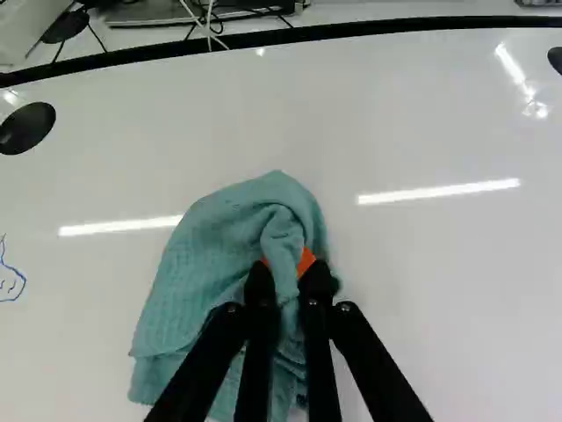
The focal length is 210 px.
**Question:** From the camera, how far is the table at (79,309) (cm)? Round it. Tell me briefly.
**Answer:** Estimated at 20 cm.

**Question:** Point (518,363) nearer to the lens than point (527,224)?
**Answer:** Yes

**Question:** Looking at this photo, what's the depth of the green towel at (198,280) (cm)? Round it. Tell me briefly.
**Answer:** Estimated at 19 cm.

